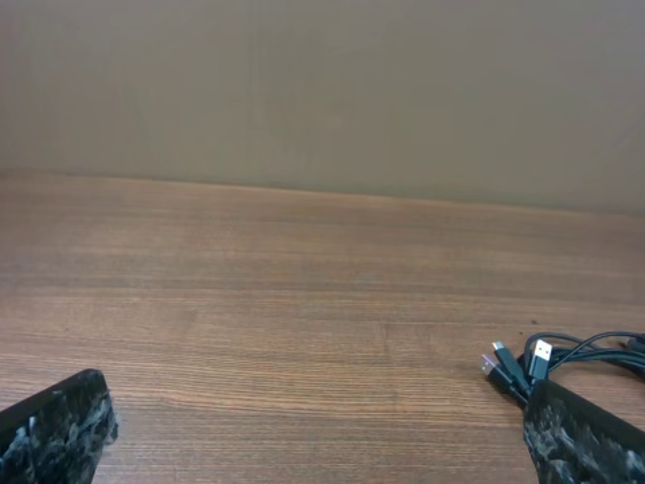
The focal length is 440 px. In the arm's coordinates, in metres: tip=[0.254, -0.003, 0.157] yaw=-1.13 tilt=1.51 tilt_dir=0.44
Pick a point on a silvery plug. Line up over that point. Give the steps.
Silvery plug: pixel (539, 355)
Going straight down, the gripper lands: below the image
Gap right in the image ~ 0.171 m
Gap up in the image ~ 0.175 m
Image right, in the arm's axes = (cos(yaw), sin(yaw)) = (cos(-1.13), sin(-1.13)) = (0.427, -0.904)
Image up, in the arm's axes = (-sin(yaw), cos(yaw)) = (0.904, 0.427)
Move = gap right * image right + gap up * image up = 0.171 * (0.427, -0.904) + 0.175 * (0.904, 0.427) = (0.231, -0.080) m
New position = tip + move = (0.254, -0.003) + (0.231, -0.080) = (0.485, -0.083) m
Distance to move = sqrt(0.231**2 + (-0.080)**2) = 0.244 m
Already lined up (within 0.02 m)? 0.244 >= 0.02, so no
